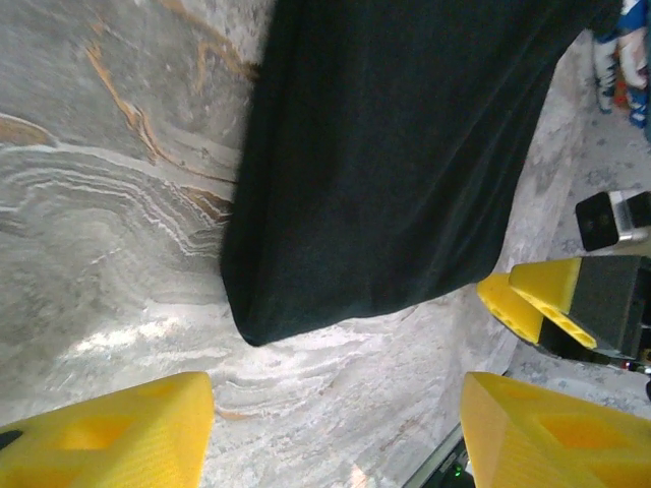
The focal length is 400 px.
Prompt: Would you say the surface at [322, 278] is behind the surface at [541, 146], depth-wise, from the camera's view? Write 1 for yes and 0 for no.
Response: 0

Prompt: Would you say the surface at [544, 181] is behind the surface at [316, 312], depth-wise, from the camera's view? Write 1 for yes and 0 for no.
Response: 1

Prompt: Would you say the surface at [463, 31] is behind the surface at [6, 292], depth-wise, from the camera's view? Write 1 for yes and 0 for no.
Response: 1

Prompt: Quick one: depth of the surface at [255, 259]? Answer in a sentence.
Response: The surface at [255, 259] appears at a camera distance of 12.7 cm.

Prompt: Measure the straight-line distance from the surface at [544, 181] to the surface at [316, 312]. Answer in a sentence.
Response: The actual distance between the surface at [544, 181] and the surface at [316, 312] is close to 39.0 cm.

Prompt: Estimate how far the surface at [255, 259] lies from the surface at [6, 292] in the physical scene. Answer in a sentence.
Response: Going straight from the surface at [6, 292] to the surface at [255, 259] covers 6.3 cm.

